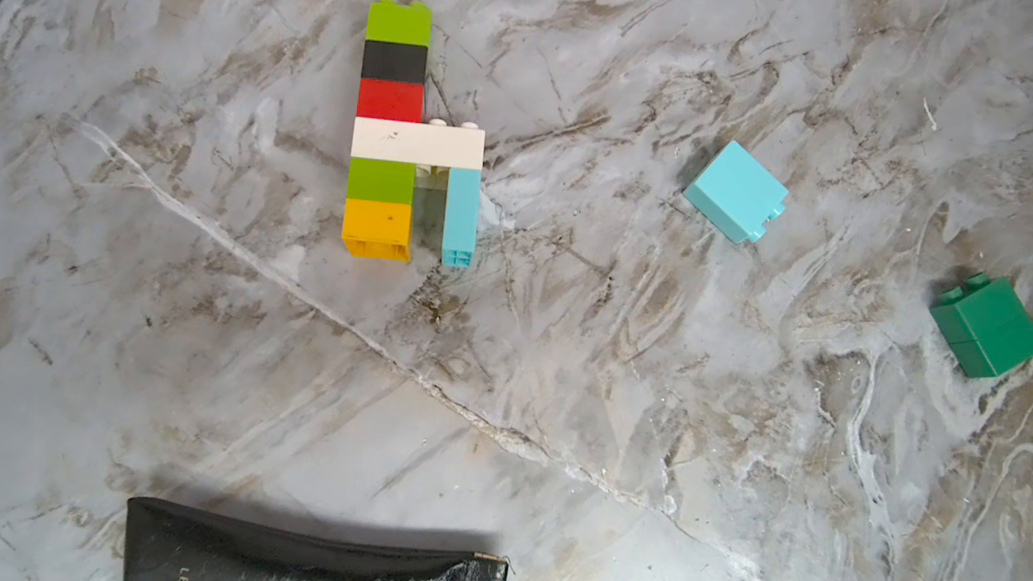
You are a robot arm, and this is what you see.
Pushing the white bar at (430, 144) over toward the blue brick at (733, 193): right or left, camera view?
right
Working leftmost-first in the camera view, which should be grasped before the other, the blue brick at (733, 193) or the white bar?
the white bar
